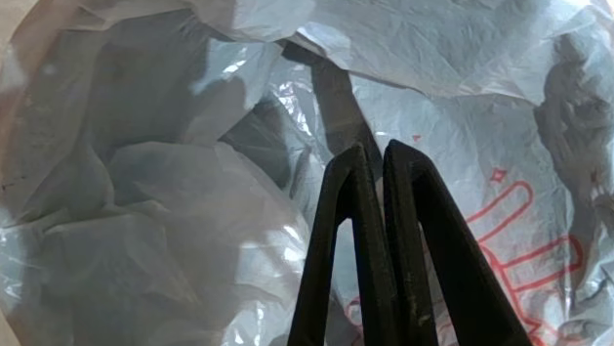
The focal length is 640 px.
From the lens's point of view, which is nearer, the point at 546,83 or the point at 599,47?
the point at 599,47

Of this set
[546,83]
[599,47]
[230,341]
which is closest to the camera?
[599,47]

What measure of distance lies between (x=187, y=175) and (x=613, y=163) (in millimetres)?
198

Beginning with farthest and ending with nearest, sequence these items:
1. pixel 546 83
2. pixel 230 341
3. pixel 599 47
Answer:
pixel 230 341
pixel 546 83
pixel 599 47

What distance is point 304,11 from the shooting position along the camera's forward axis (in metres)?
0.264

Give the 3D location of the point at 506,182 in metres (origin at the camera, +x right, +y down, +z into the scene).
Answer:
(0.093, 0.005, 0.295)

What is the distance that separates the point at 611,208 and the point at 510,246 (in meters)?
0.057

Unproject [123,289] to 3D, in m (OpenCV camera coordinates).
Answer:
(-0.084, 0.054, 0.289)

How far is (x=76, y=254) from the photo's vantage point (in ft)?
0.919

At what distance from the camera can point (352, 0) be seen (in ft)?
0.815

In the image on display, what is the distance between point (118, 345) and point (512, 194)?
7.54 inches

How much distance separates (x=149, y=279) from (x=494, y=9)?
188 mm

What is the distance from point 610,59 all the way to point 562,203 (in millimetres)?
71

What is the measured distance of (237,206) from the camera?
33.9 cm

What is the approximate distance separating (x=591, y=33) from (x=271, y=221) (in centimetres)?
18.7

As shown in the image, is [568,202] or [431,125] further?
[431,125]

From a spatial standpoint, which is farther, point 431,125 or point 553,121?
point 431,125

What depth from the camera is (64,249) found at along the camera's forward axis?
276mm

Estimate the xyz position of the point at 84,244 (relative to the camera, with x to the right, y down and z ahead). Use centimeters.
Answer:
(-9.8, 3.2, 28.1)

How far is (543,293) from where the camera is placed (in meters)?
0.273

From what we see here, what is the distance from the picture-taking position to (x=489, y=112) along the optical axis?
30.3 centimetres

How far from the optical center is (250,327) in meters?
0.306

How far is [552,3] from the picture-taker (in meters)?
0.217
